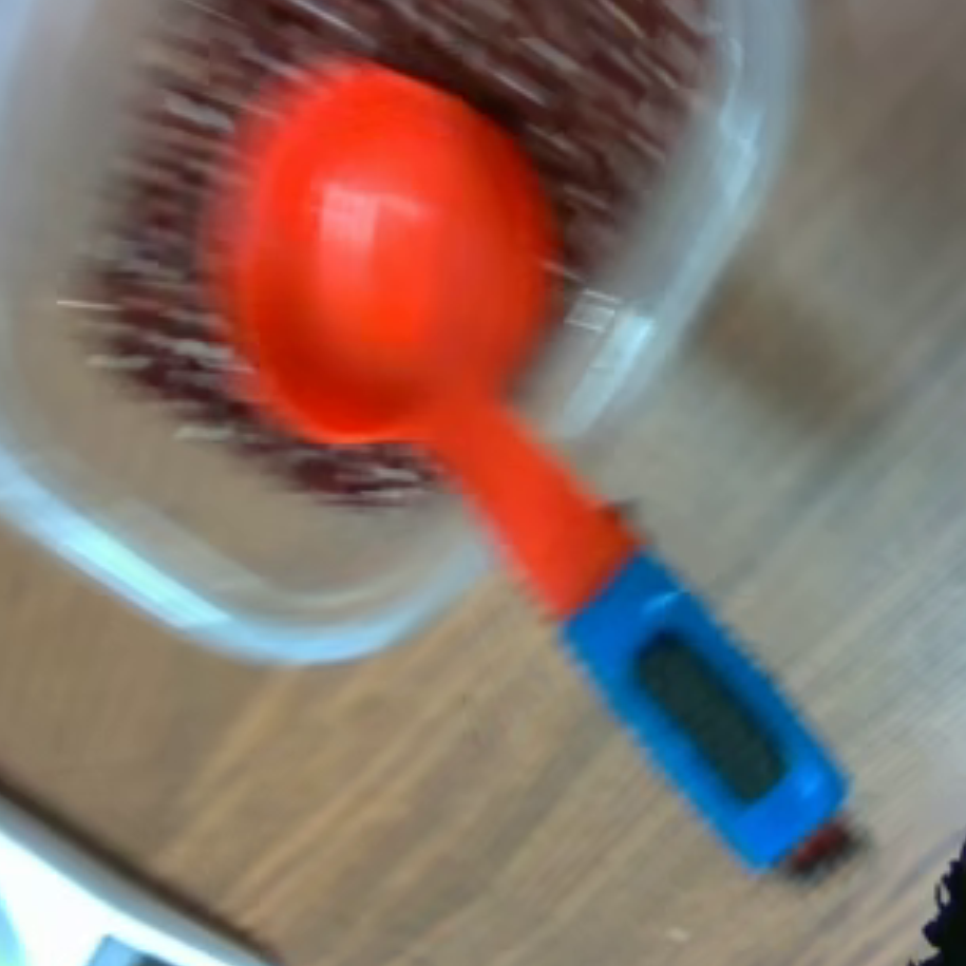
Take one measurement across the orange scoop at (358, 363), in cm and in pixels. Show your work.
True size ≈ 6.0 cm
Opposite edges: (254, 391), (548, 314)
Size in the image = √((548 − 254)² + (391 − 314)²) = 304 px
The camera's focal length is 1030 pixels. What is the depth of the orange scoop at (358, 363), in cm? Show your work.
Depth = focal length × true size / size in the image = 1030 × 6.0 / 304 = 20.3 cm
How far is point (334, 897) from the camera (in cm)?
33.7
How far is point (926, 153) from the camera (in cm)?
20.0
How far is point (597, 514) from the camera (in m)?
0.166
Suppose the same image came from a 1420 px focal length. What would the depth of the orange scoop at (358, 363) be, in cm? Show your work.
Depth = focal length × true size / size in the image = 1420 × 6.0 / 304 = 28.0 cm
